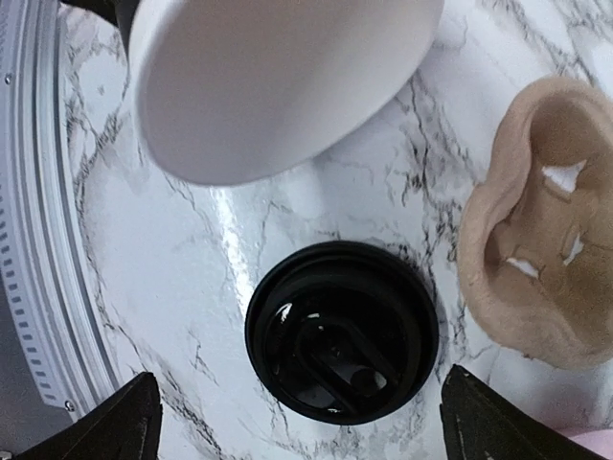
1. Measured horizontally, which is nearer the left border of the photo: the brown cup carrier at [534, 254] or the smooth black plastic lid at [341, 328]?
the smooth black plastic lid
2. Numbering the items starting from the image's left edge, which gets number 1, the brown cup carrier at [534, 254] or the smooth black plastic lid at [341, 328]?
the smooth black plastic lid
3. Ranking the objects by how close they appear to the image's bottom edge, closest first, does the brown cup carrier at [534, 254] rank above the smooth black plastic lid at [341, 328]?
no
